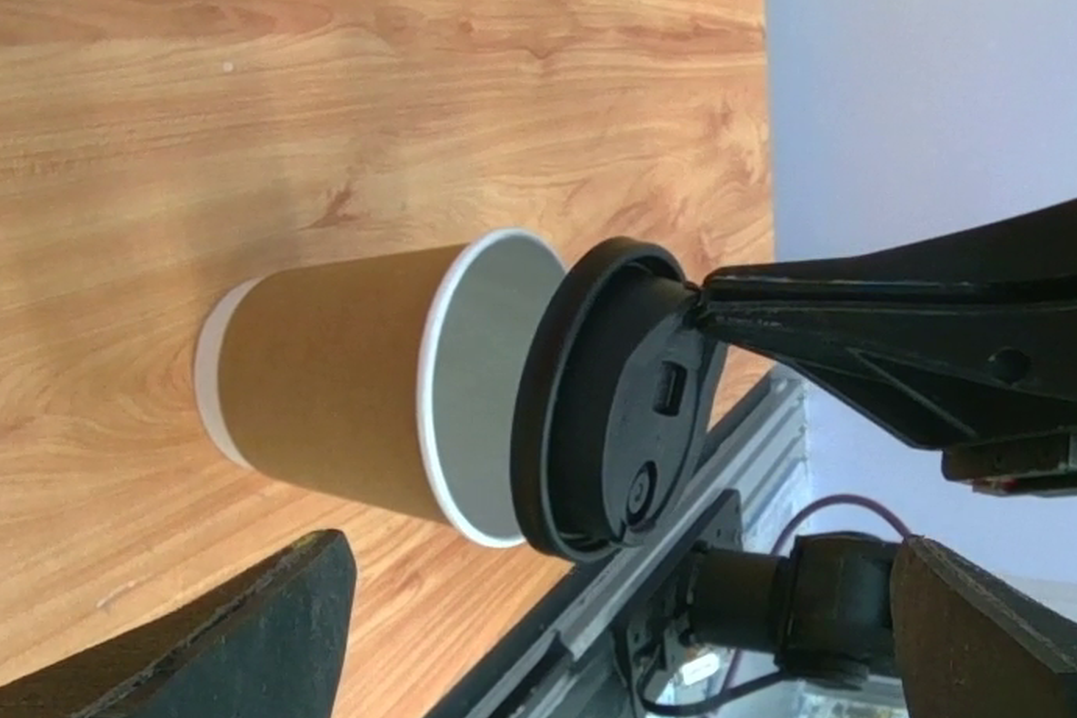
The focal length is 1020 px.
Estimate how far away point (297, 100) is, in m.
0.324
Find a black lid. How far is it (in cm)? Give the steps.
Position in the image: (622, 370)
Edges: (574, 561), (653, 246)
Size in the image = √((653 − 574)² + (561 − 246)²) = 325 px
Real size ≈ 8.4 cm
Distance from the camera = focal length × real size ÷ size in the image = 1020 × 8.4 ÷ 325 = 26.4 cm
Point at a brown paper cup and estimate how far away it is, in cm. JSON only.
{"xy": [366, 350], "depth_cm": 25.5}
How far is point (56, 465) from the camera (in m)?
0.257
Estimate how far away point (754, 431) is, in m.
0.792
